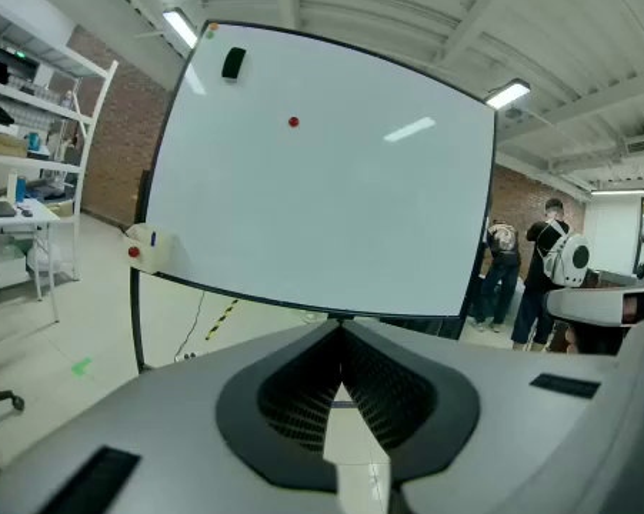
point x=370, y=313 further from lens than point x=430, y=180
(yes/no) yes
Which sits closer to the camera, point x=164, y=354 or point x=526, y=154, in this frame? point x=164, y=354
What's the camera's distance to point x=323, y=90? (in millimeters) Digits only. 547
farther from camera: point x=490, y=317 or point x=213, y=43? point x=490, y=317
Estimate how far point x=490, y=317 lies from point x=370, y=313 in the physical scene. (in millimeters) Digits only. 2885
